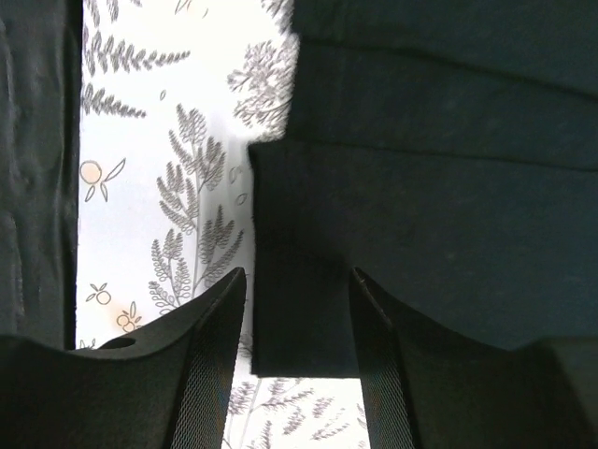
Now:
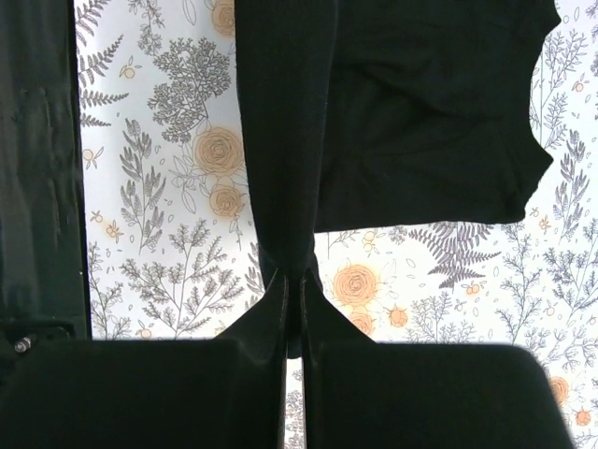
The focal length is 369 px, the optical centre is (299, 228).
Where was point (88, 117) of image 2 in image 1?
[98, 94]
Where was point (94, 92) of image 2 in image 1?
[117, 40]
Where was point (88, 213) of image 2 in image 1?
[82, 287]
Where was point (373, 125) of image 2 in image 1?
out of view
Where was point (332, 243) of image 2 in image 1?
hidden
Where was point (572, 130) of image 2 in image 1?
out of view
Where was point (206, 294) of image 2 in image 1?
[285, 432]
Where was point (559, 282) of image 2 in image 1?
out of view
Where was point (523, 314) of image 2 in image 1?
out of view
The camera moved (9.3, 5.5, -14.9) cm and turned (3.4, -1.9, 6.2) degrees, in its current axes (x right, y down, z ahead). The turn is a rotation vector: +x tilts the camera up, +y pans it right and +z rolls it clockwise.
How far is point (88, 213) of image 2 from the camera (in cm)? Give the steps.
Match in image 1: (82, 287)
Lens distortion: small
Without the rotation = (82, 287) rotated by (-3.4, 1.9, -6.2) degrees = (104, 331)
Parallax in y = 331 - 213 = 118 px
Pixels from centre = 331 - 228 = 103 px
Depth = (focal length · move down - pixels from centre · move ahead) / parallax = (369 · 5.5 - 103 · (-14.9)) / 118 = (2029.5 - (-1534.7)) / 118 = 3564.2 / 118 = 30.2 cm
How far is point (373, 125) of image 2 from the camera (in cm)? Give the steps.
Match in image 1: out of view, so can't triangulate
Depth by eye ≈ 31.7 cm
